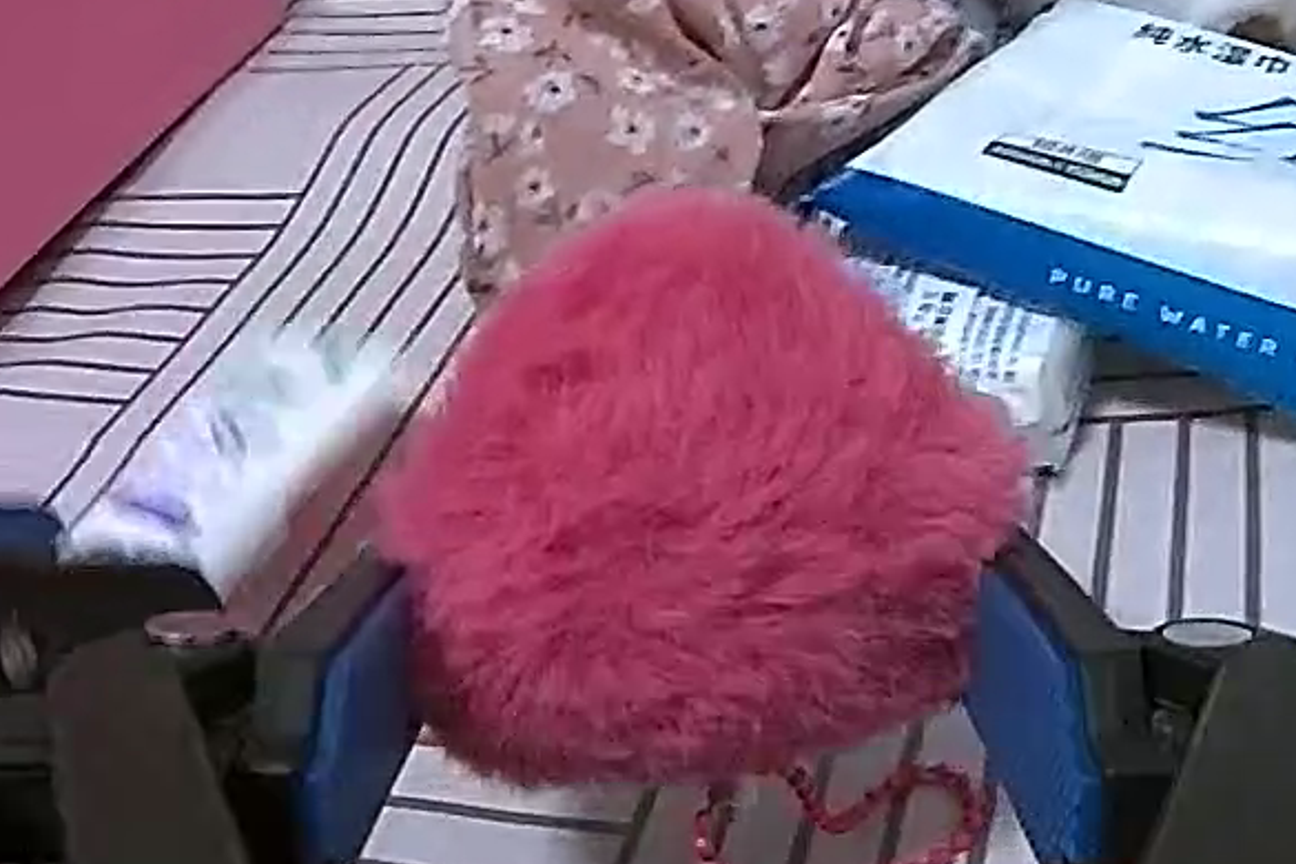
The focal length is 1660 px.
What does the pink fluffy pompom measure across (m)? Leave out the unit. 0.051
